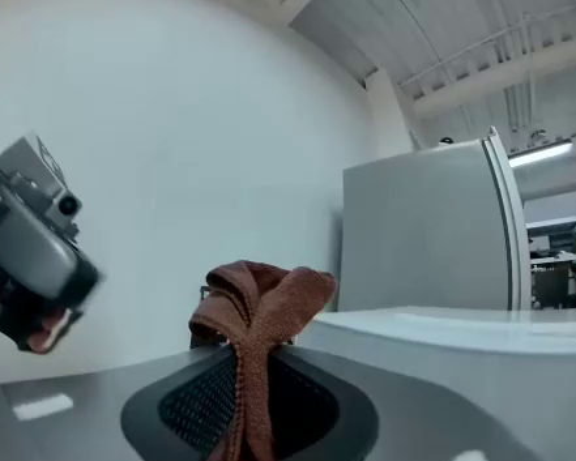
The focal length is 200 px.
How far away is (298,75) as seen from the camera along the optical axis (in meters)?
0.96

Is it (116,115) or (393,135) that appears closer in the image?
(116,115)

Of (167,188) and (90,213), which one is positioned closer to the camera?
(90,213)

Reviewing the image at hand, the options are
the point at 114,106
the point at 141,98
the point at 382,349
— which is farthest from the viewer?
the point at 141,98

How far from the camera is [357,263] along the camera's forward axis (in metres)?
0.65

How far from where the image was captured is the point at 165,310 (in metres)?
0.41

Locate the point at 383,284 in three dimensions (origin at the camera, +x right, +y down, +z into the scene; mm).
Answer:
(296, 159, 573)

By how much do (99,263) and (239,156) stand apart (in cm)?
52.5

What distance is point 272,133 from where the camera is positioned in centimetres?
74.9

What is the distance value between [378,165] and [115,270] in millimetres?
870

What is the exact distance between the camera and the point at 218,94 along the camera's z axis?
628 millimetres

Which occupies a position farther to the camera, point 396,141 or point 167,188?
point 396,141

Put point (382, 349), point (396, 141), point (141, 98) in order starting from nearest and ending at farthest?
point (382, 349) → point (141, 98) → point (396, 141)

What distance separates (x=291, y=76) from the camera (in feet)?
3.03

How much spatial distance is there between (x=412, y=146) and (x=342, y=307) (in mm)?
1224

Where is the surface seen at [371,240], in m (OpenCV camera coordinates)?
(0.276, 0.032, 0.637)

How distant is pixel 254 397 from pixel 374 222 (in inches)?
25.68

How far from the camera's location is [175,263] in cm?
45.6

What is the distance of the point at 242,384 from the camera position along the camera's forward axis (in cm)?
8.3

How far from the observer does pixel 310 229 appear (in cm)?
78.2

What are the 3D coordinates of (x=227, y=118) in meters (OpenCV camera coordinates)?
(-0.202, -0.403, 0.634)

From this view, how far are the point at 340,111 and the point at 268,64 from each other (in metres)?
0.52

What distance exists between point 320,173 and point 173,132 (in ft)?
2.04
